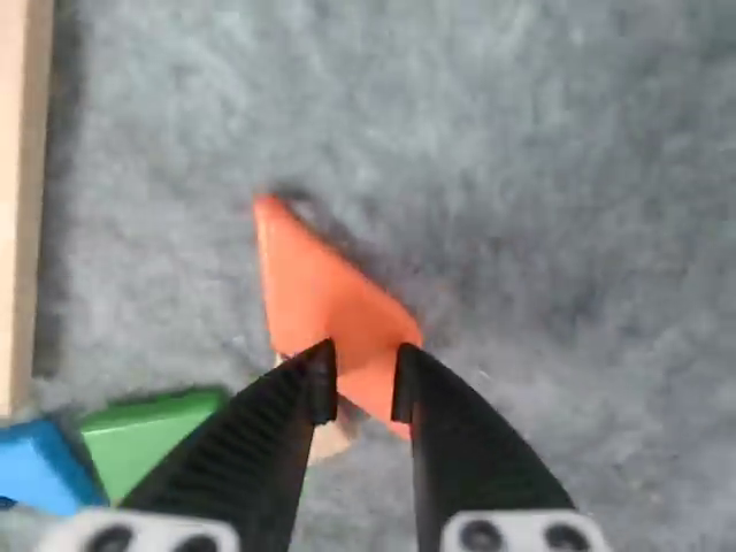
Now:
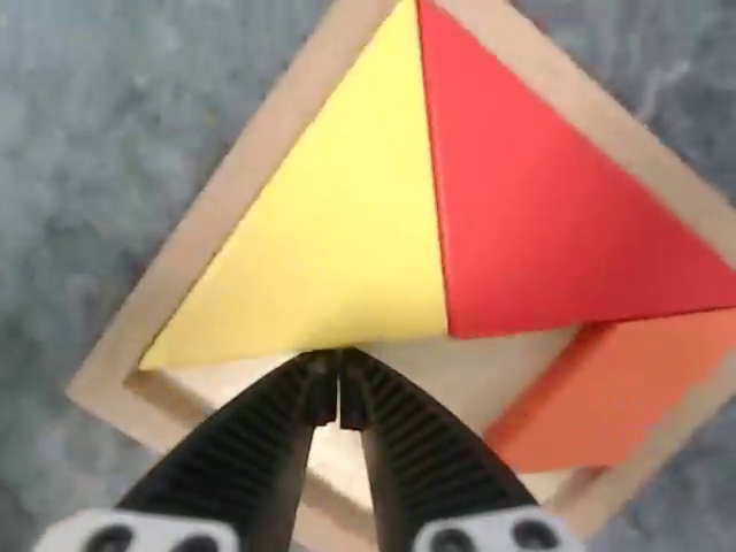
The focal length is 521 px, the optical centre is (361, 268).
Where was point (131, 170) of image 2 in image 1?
out of view
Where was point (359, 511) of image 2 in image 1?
out of view
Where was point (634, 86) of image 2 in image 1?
out of view
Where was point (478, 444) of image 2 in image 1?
on the gripper
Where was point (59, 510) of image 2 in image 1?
out of view
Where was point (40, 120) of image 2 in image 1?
out of view
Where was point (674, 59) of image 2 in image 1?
out of view
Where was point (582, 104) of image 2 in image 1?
out of view
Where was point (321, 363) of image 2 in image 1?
on the gripper
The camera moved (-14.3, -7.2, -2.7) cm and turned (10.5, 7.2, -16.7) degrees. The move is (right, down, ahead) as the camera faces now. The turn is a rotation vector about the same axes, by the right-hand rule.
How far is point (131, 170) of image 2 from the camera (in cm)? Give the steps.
In image 1: out of view, so can't triangulate
Estimated depth ≈ 11.8 cm
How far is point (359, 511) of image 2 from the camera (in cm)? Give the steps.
In image 1: out of view, so can't triangulate
Estimated depth ≈ 13.2 cm
